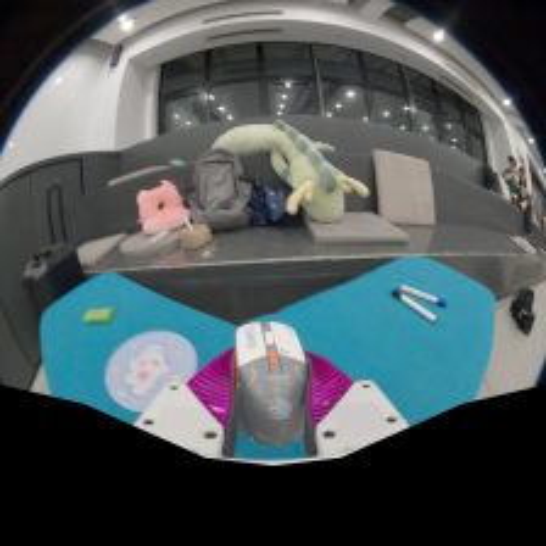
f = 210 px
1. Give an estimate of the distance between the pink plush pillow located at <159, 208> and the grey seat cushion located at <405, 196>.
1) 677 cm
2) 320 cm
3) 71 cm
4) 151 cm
4) 151 cm
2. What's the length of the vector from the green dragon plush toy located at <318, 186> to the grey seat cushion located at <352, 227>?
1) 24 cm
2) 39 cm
1) 24 cm
